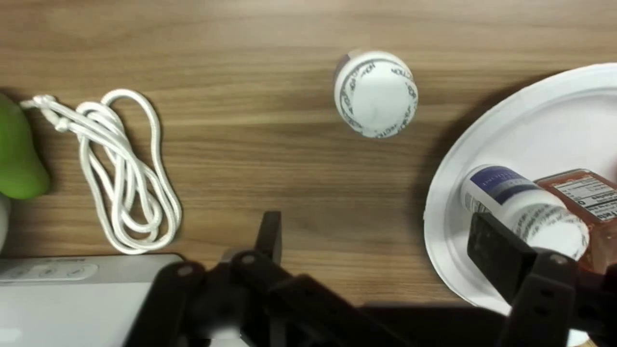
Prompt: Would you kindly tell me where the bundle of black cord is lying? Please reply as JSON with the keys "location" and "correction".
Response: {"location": "on the left side of the wood-grain surface", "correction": "the cord is white, not black"}

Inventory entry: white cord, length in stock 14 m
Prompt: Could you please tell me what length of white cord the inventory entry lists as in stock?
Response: The entry lists 14 m of white cord in stock.

Prompt: How far does the camera sit from the wooden table at (298, 159)? Give it in centimeters. Reply in plain English.
Response: From the viewpoint of this photo, the wooden table at (298, 159) is 28.7 centimetres away.

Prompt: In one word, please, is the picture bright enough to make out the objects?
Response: Yes

Prompt: Depth of the green fruit at (18, 150) from the viewer? Give it in centimeters. Reply in plain English.
Response: The distance between the camera and the green fruit at (18, 150) comes out to 26.9 centimetres.

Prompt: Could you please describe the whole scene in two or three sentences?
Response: The camera looks down on a wood-grain surface, with a bundle of white cord and part of a green object on the left and a white-capped bottle standing near the top. On the right, a white plate holds another white-capped bottle and a reddish-brown container with a label. Black gripper parts reach in from the bottom, beside a pale object in the lower left corner.

